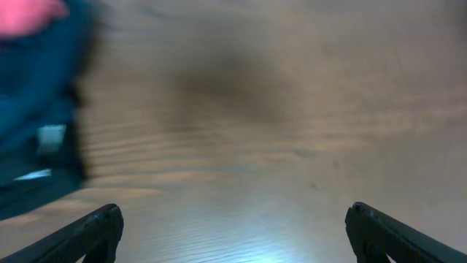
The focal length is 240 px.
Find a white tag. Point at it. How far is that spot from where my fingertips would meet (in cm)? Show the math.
Where the fingertips would meet: pixel (233, 215), depth: about 9.5 cm
White tag: pixel (50, 139), depth: about 25.7 cm
Ahead = object depth - fingertip depth = 25.7 - 9.5 = 16.2 cm
Right of the fingertips: about -20.2 cm
Down from the fingertips: about -2.6 cm
Total distance = sqrt(ahead^2 + right^2 + down^2) = sqrt(16.2^2 + (-20.2)^2 + (-2.6)^2) = 26.0 cm
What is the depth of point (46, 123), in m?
0.243
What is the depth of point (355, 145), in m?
0.302
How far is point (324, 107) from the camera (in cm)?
31.1
